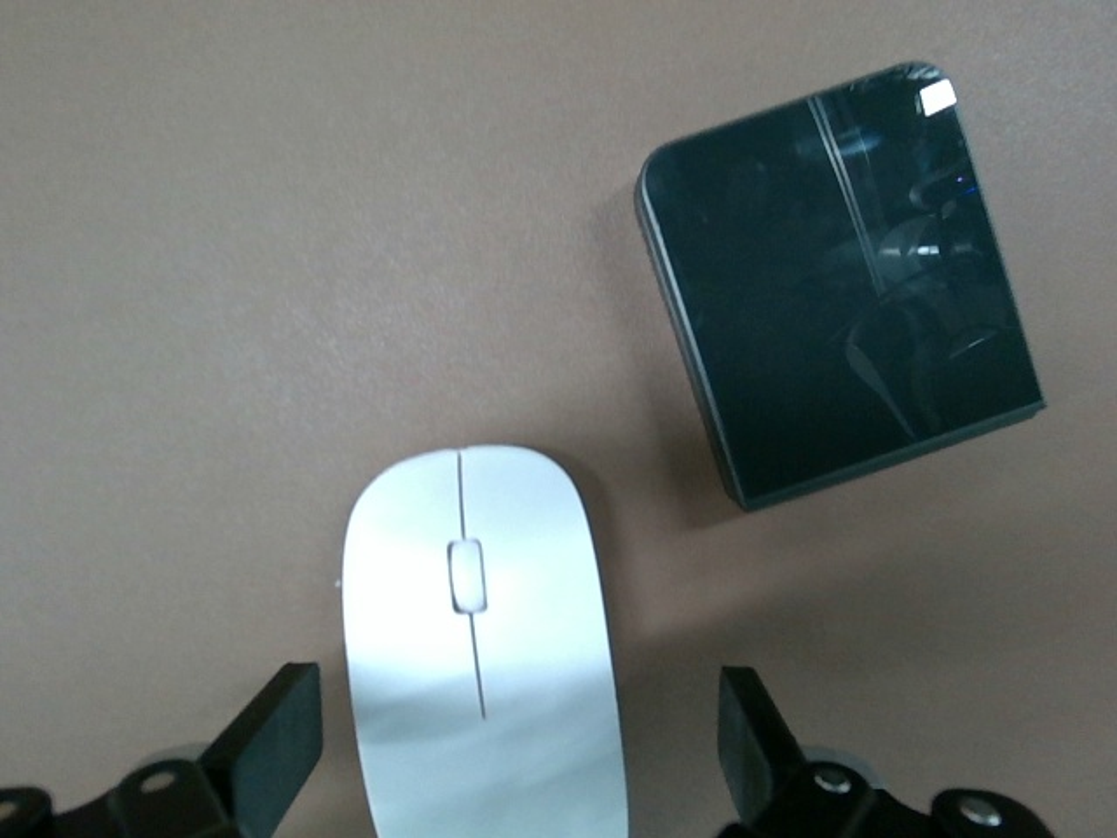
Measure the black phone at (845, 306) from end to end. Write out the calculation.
Physical span ≈ 8.0 cm
Edge pixels: (781, 107), (895, 461)
Span in the image = √((895 - 781)² + (461 - 107)²) = 372 px
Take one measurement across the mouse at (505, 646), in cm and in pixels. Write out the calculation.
Physical span ≈ 5.7 cm
Edge pixels: (348, 665), (608, 634)
Span in the image = √((608 - 348)² + (665 - 634)²) = 262 px
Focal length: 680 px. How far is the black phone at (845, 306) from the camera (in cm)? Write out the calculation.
Distance = focal length × physical span / span in the image = 680 × 8.0 / 372 = 14.6 cm
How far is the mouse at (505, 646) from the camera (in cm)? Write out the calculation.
Distance = focal length × physical span / span in the image = 680 × 5.7 / 262 = 14.8 cm
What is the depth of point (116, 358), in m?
0.16
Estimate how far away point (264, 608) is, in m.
0.17
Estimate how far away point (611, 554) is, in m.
0.17
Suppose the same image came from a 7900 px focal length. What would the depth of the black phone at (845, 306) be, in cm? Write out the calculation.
Distance = focal length × physical span / span in the image = 7900 × 8.0 / 372 = 169.9 cm
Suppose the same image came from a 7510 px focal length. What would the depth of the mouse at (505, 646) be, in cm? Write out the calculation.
Distance = focal length × physical span / span in the image = 7510 × 5.7 / 262 = 163.4 cm
